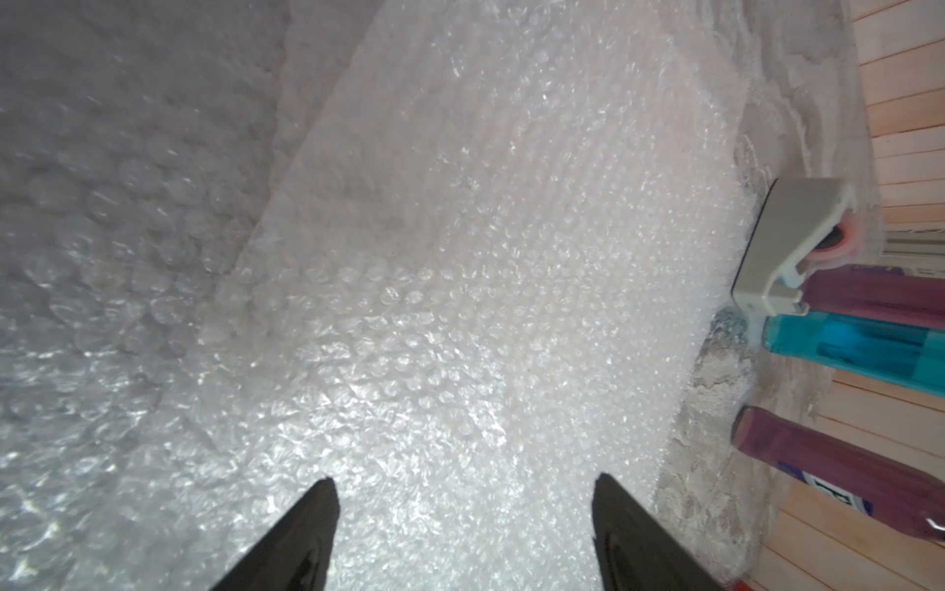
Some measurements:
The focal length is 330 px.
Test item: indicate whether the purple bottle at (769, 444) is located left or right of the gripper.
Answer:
Right.
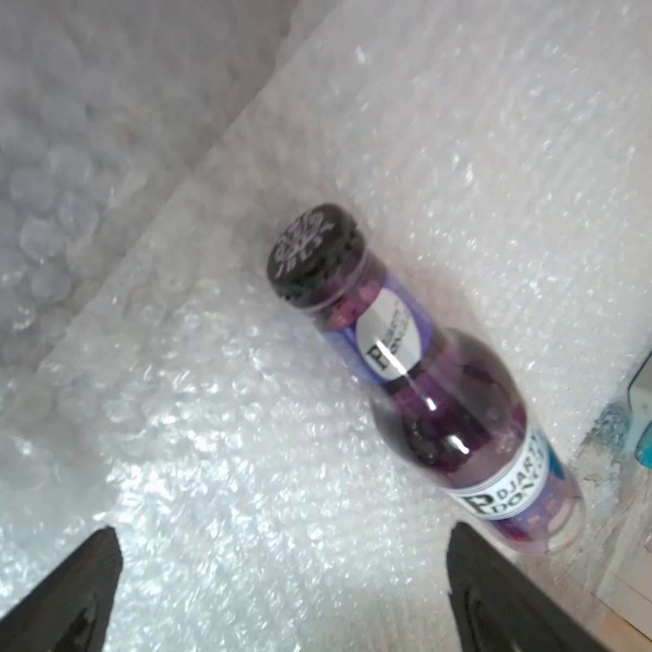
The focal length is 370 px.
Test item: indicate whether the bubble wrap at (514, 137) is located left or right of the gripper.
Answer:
Right.
